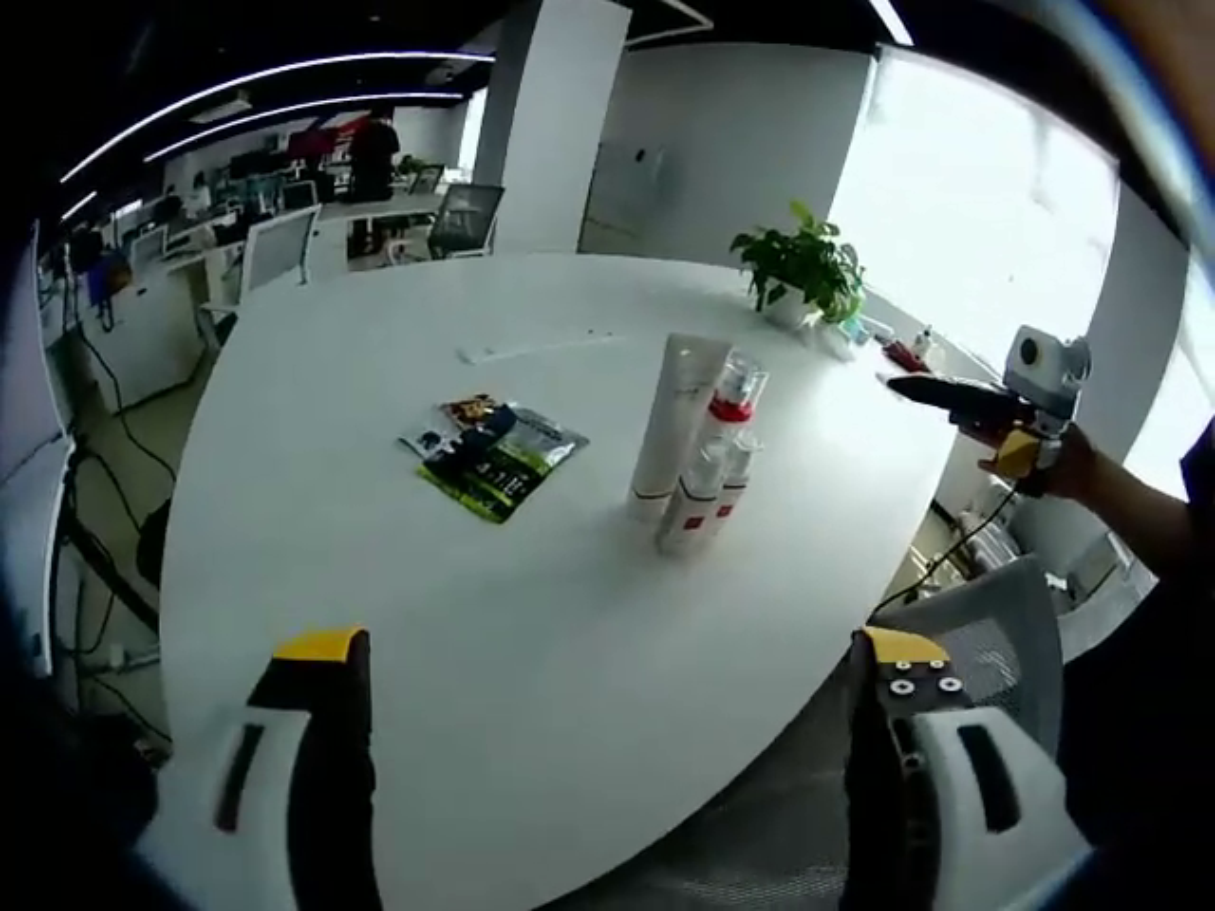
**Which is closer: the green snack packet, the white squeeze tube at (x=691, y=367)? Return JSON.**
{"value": "white squeeze tube"}

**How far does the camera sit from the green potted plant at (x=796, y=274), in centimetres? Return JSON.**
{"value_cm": 91.3}

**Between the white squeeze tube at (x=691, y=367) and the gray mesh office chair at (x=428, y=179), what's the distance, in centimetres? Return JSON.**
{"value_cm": 405.9}

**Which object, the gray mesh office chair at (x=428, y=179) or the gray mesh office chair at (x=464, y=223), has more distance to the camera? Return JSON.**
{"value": "gray mesh office chair at (x=428, y=179)"}

